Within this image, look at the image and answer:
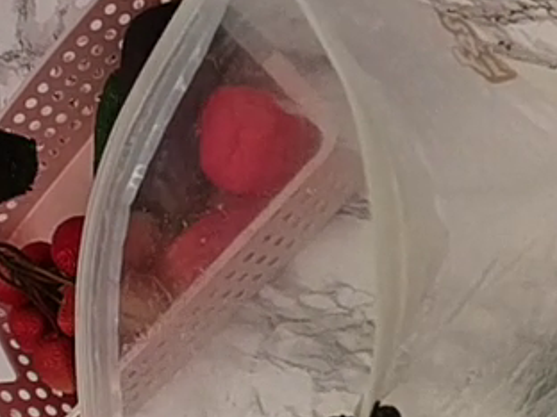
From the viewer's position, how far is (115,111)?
40.6cm

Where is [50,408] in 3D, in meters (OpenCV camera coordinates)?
(-0.158, 0.141, 0.395)

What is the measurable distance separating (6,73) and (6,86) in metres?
0.01

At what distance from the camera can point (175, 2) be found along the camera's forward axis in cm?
38.1

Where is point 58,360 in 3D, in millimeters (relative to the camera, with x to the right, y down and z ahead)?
(-133, 93, 349)

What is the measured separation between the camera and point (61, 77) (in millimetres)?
418

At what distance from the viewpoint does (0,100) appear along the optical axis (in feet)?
1.79

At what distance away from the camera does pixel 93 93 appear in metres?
0.45

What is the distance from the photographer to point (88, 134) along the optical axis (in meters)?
0.47

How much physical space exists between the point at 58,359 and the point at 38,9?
0.36 meters

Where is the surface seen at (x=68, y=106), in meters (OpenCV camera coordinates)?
(-0.159, -0.074, 0.443)

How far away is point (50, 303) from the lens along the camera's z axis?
14.35 inches

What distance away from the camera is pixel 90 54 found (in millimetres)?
420

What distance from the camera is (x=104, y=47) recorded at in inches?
16.72
